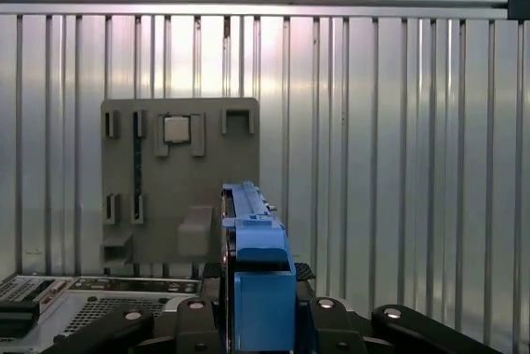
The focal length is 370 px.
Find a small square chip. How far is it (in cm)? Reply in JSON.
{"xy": [177, 130], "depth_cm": 48.0}
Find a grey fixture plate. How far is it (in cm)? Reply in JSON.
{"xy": [181, 179], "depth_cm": 48.9}
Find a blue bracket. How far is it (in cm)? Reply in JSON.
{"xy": [262, 281], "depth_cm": 12.4}
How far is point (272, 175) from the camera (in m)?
0.498
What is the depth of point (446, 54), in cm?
50.0
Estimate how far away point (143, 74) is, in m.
0.496
